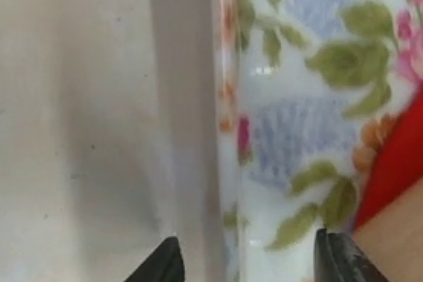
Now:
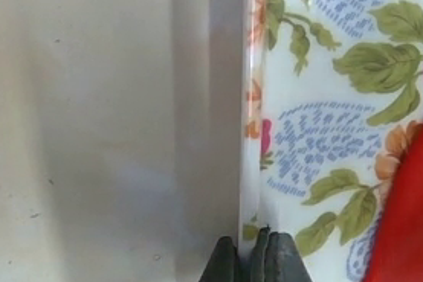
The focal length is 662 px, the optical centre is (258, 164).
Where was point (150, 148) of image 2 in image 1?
[184, 128]
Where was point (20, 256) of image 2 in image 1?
[55, 213]
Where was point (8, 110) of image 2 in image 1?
[67, 75]
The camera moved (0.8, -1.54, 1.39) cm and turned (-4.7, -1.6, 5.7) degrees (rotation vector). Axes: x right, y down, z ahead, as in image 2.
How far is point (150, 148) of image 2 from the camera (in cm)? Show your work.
Same point in image 1: (184, 128)
Lens distortion: small
With the camera's turn undone = (184, 128) rotated by (4.7, 1.6, -5.7) degrees = (196, 80)
Disparity in y = 80 - 148 = -68 px
Pixels from centre = 80 - 164 = -84 px
Depth = (focal length × move down - pixels from centre × move ahead) / disparity = (662 × (-1.54) - (-84) × 1.39) / (-68) = (-1019.48 - (-116.76)) / (-68) = -902.72 / (-68) = 13.3 cm
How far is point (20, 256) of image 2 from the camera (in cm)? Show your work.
Same point in image 1: (55, 213)
Lens distortion: small
With the camera's turn undone = (55, 213) rotated by (4.7, 1.6, -5.7) degrees = (79, 177)
Disparity in y = 177 - 256 = -79 px
Pixels from centre = 177 - 164 = 13 px
Depth = (focal length × move down - pixels from centre × move ahead) / disparity = (662 × (-1.54) - 13 × 1.39) / (-79) = (-1019.48 - 18.07) / (-79) = -1037.55 / (-79) = 13.1 cm
